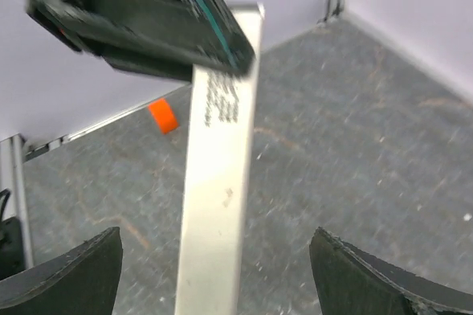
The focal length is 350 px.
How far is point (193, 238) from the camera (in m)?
0.160
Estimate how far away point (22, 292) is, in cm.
7.9
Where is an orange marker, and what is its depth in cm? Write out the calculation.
Pixel: (158, 108)
Edge pixels: (155, 101), (171, 130)
Size in the image = sqrt((171 - 155)**2 + (130 - 101)**2) = 33 px
True size ~ 5.7 cm
Depth = focal length * true size / size in the image = 350 * 5.7 / 33 = 60.5 cm
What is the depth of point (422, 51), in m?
0.600
